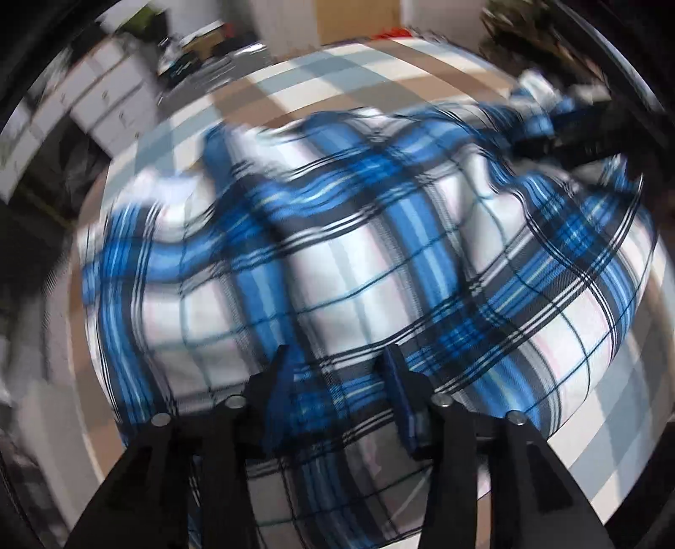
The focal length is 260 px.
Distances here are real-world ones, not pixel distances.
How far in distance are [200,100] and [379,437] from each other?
0.38 m

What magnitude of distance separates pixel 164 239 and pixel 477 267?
16.7 centimetres

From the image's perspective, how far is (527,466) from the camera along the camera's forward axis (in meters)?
0.04

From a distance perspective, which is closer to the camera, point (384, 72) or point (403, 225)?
point (403, 225)

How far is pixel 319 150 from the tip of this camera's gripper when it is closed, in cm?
11.4

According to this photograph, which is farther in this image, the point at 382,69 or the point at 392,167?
the point at 382,69

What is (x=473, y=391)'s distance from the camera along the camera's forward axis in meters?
0.10

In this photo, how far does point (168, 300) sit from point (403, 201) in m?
0.13

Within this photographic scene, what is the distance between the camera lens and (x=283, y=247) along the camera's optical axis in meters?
0.11

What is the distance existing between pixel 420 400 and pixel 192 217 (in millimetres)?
138

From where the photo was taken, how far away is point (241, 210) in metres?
0.12

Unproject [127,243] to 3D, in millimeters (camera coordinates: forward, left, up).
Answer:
(110, 117, 26)

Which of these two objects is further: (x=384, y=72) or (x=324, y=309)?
(x=384, y=72)

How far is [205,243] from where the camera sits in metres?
0.12

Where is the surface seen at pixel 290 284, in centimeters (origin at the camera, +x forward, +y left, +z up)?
(11.1, 2.0, 0.3)

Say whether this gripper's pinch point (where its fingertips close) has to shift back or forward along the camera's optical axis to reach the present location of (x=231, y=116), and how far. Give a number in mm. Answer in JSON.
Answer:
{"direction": "forward", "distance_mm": 72}

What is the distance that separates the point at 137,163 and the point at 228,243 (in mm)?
213

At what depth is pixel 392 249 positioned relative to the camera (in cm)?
11.8

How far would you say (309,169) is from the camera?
0.418 ft

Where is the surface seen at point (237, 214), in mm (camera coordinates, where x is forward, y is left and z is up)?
(117, 48, 37)

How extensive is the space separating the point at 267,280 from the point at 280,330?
0.073 feet

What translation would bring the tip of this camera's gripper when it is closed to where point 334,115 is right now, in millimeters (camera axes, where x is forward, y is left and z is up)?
(18, 2, 153)

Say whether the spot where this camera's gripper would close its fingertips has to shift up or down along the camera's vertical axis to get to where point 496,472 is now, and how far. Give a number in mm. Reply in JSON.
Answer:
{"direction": "down", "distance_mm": 20}

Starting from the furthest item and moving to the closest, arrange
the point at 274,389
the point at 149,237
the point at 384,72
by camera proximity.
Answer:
the point at 384,72, the point at 149,237, the point at 274,389

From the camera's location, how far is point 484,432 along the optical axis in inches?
2.52

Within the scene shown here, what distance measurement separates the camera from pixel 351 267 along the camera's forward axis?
113mm

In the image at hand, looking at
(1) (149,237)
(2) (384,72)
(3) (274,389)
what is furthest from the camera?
(2) (384,72)
